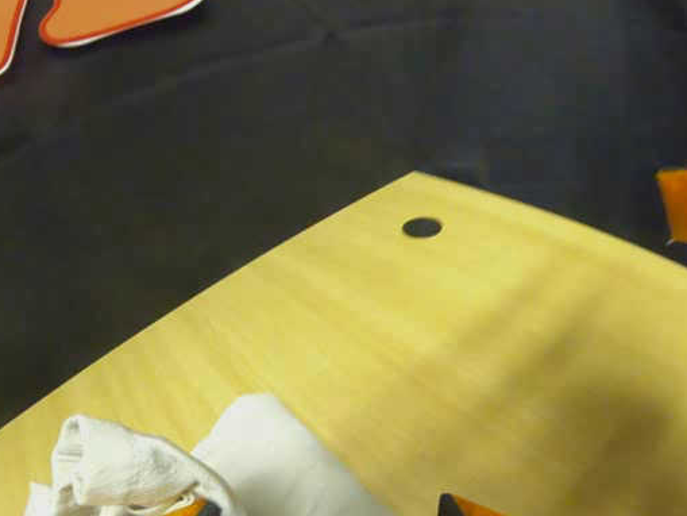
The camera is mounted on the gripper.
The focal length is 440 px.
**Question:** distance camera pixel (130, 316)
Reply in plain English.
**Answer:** Depth: 18.7 in.

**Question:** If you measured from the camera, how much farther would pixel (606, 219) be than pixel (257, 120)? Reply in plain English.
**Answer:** By about 9.8 in.

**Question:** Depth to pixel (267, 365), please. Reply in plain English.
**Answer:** 15.9 in from the camera.

